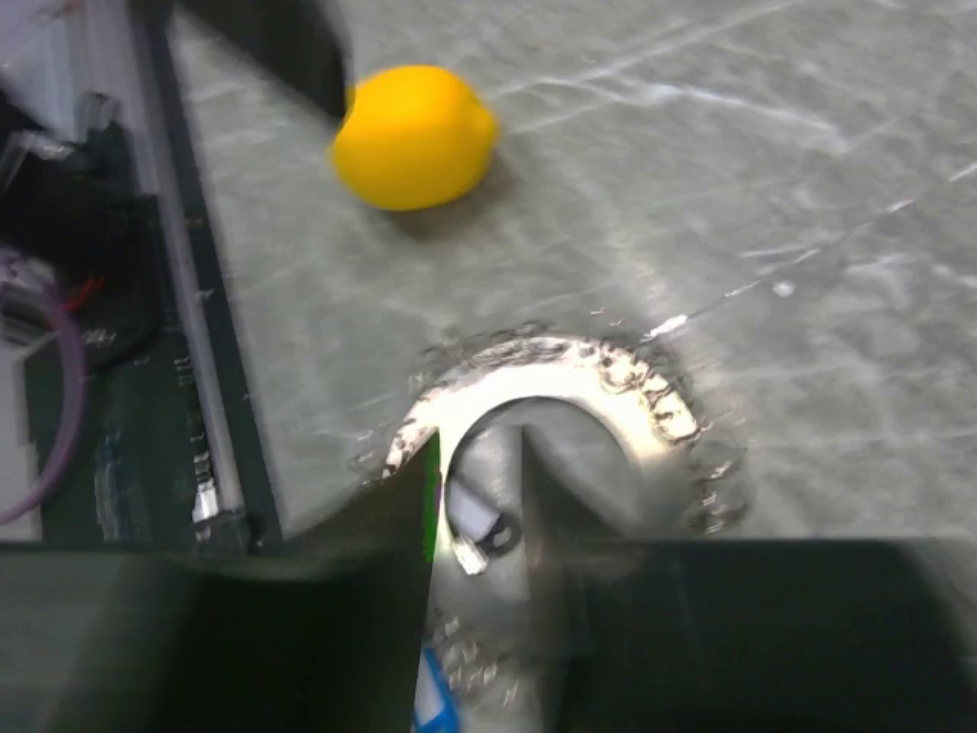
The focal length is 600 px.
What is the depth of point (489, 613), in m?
0.25
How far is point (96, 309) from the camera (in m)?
0.38
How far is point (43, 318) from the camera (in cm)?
40.0
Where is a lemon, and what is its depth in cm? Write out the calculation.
Pixel: (412, 145)
Endpoints: (387, 209), (446, 70)
Apparent size = √((446 - 387)² + (209 - 70)²) = 151 px
Real size ≈ 7.2 cm
Distance from the camera = focal length · real size / apparent size = 600 · 7.2 / 151 = 28.6 cm
